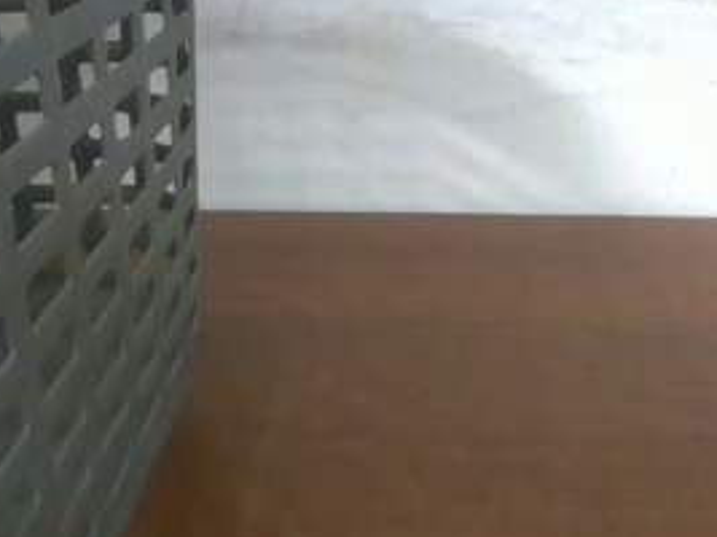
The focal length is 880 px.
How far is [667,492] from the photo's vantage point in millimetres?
358

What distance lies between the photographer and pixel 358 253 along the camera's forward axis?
0.58 metres

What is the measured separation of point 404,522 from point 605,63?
361 mm

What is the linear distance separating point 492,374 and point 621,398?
0.07 metres

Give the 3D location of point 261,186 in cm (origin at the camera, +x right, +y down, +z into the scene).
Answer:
(-7.0, -5.9, 64.9)

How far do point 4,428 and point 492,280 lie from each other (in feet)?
1.21

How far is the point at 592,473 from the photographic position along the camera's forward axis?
371 millimetres

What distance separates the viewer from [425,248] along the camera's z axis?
583 mm

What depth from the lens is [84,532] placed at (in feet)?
0.90

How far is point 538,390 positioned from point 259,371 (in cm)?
14.4

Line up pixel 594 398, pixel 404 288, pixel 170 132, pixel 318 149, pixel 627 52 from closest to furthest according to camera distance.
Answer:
1. pixel 170 132
2. pixel 594 398
3. pixel 404 288
4. pixel 627 52
5. pixel 318 149

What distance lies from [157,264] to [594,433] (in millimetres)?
211

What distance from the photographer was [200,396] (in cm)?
43.7

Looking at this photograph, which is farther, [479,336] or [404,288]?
[404,288]

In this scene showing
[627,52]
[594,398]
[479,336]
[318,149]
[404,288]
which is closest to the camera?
[594,398]

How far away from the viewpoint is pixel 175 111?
0.34m

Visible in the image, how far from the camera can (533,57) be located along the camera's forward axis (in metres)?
0.58

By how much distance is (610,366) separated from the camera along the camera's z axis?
447 mm

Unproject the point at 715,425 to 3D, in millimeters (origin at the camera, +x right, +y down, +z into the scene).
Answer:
(168, 74, 398)

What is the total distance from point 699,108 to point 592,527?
348mm

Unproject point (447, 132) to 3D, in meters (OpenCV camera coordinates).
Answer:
(0.062, -0.093, 0.613)

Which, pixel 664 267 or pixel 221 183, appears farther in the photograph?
pixel 221 183

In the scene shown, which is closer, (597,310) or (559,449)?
(559,449)
